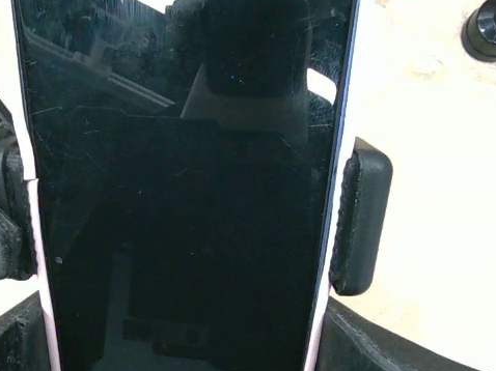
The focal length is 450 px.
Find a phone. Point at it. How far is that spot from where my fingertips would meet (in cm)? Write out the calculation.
Where the fingertips would meet: at (182, 293), depth ≈ 15.0 cm
Phone: at (186, 84), depth ≈ 9.9 cm
Ahead = object depth - fingertip depth = 9.9 - 15.0 = -5.1 cm
Right of the fingertips ≈ 0.1 cm
Down from the fingertips ≈ -5.1 cm
Straight-line distance = sqrt(ahead^2 + right^2 + down^2) = sqrt((-5.1)^2 + 0.1^2 + (-5.1)^2) = 7.2 cm
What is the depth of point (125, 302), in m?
0.118
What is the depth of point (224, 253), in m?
0.112
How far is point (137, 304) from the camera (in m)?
0.118
